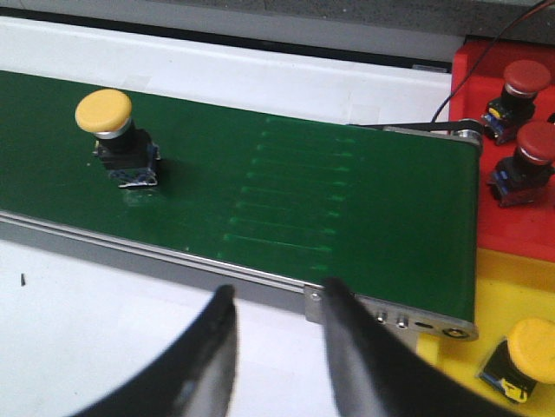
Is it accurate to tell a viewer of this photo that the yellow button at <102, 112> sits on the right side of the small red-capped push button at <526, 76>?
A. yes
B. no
B.
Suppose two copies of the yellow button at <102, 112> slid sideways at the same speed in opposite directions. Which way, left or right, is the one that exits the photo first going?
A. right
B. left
B.
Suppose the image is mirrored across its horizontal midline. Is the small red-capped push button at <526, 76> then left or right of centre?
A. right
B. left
A.
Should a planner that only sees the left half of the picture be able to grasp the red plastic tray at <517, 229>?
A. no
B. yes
A.
